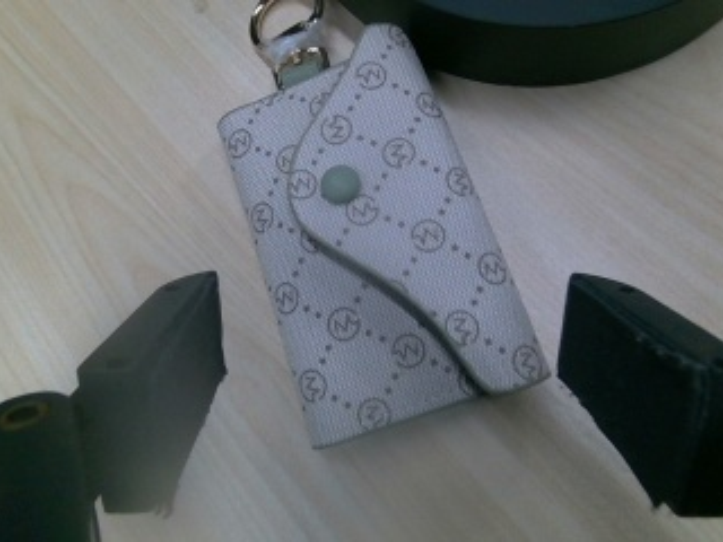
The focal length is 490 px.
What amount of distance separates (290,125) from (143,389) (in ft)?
0.317

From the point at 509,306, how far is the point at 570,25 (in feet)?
0.236

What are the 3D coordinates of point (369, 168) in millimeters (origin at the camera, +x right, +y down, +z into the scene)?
(2, -27, 130)

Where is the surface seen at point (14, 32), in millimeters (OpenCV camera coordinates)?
(-139, -96, 191)

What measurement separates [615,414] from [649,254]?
0.245ft

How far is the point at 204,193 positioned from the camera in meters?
0.165

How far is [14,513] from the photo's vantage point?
0.046 m

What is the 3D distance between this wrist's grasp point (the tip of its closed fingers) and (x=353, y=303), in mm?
18

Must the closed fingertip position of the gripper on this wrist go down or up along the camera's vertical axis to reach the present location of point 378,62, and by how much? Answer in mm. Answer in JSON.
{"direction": "up", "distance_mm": 64}

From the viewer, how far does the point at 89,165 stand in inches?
6.88

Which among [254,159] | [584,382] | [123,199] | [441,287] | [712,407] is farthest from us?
[123,199]

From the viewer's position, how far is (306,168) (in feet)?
0.429

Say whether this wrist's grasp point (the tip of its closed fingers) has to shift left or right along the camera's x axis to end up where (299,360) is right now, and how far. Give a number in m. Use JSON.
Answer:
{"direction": "left", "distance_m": 0.022}

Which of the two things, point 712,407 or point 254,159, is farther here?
point 254,159

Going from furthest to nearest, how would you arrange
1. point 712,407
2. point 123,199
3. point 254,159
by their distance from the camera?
point 123,199 > point 254,159 > point 712,407

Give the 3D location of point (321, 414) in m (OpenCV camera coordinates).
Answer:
(-0.010, 0.038, 0.129)

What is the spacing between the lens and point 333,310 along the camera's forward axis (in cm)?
12.9

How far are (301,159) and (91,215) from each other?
9.0 centimetres

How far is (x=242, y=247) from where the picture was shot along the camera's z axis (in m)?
0.160

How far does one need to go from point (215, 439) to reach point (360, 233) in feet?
0.263

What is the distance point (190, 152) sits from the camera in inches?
6.65

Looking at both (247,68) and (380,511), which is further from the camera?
(247,68)

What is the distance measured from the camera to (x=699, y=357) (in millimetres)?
67

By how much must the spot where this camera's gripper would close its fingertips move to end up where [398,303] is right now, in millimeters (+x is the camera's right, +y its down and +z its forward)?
(4, 2, 14)

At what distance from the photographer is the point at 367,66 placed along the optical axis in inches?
5.31

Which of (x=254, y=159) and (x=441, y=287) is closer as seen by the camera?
(x=441, y=287)

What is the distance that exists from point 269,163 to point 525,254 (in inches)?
3.09
